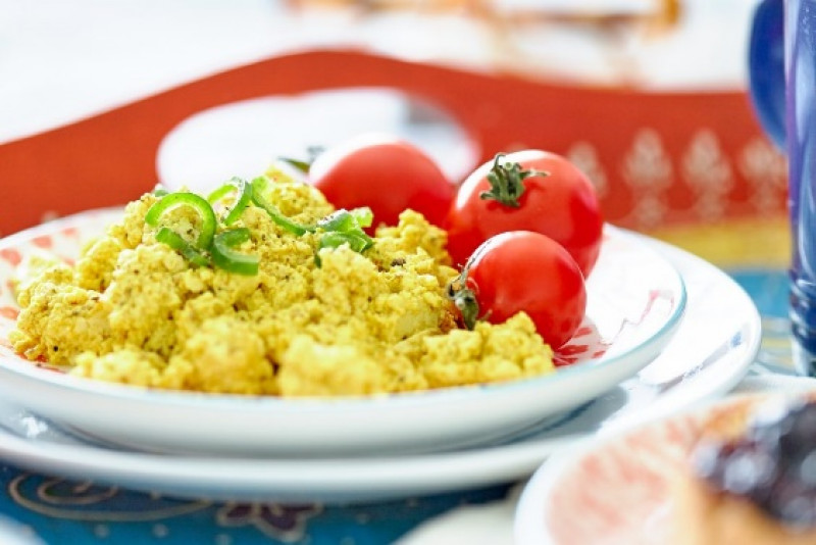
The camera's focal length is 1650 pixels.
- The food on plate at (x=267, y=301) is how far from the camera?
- 0.377 m or so.
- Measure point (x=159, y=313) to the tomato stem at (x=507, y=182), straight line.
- About 0.114 m apart.
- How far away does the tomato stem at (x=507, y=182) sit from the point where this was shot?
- I'd say 0.440 m.
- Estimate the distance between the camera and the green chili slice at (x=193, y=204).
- Close to 0.391 m.
